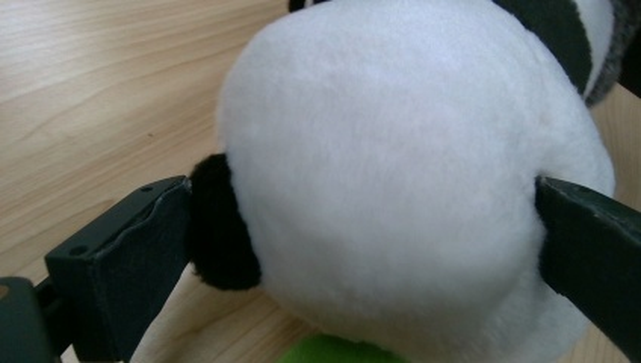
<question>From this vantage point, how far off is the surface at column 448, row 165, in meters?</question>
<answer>0.077 m</answer>
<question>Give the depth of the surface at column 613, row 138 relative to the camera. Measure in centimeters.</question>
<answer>31.4 cm</answer>
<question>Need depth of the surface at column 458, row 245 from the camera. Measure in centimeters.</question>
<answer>7.6 cm</answer>
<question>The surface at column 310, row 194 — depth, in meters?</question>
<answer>0.079 m</answer>
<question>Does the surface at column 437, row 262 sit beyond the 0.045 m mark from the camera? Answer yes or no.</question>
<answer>Yes</answer>
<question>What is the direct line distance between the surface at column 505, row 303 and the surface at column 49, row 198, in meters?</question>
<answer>0.162 m</answer>
